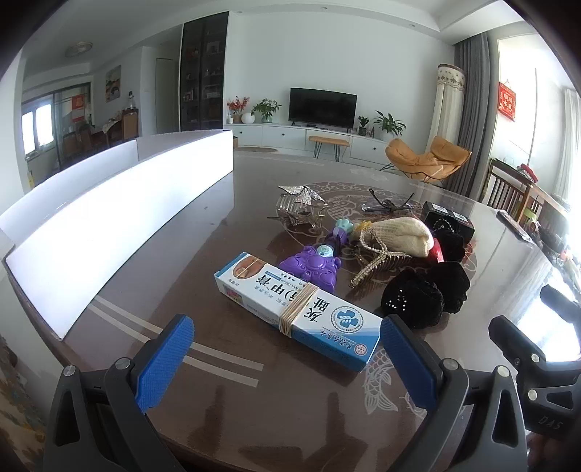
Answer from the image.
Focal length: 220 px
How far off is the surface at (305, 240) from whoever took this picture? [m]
0.287 m from the camera.
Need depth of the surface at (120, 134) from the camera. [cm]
Estimated at 289.6 cm.
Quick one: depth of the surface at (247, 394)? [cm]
That's 13.0 cm.
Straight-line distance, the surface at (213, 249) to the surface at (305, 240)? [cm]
About 11.6 cm, straight-line.
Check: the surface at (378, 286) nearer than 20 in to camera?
Yes
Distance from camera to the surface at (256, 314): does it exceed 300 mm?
No
